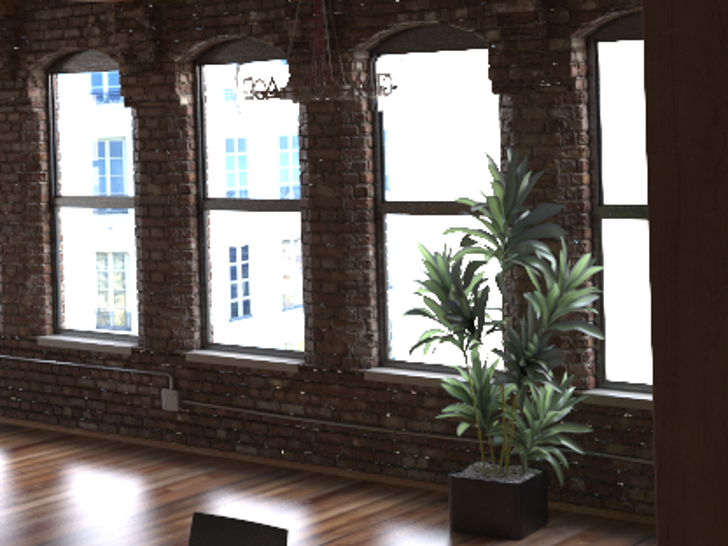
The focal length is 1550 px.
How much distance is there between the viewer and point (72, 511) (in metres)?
9.17

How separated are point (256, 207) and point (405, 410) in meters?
1.74

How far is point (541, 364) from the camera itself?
332 inches

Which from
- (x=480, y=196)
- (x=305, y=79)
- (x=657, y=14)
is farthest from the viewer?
(x=480, y=196)

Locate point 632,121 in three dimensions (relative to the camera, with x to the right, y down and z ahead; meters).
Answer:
(1.50, -0.86, 8.98)

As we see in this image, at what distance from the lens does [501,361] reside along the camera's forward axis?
8698 millimetres

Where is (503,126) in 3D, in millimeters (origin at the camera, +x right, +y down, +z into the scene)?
(811, -863, 9269)

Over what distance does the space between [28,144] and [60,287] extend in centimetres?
111

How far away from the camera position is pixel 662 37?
355cm

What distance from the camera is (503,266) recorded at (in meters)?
8.52

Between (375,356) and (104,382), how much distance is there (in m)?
2.30

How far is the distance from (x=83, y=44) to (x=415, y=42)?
2.68 m

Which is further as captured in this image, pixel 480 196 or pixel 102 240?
pixel 102 240

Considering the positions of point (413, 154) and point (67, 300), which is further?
point (67, 300)

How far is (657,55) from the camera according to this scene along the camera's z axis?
356 cm

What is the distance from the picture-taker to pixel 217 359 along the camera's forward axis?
1058 centimetres

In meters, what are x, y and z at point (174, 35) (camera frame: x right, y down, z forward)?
(-1.29, -1.62, 10.48)

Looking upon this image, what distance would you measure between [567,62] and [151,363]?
3812mm

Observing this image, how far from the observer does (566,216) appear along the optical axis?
29.8 feet

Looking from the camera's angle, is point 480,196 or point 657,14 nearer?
point 657,14

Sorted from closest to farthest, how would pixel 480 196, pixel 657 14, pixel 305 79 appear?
pixel 657 14 → pixel 305 79 → pixel 480 196

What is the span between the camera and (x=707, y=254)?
3.55m

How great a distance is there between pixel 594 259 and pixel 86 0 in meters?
3.89
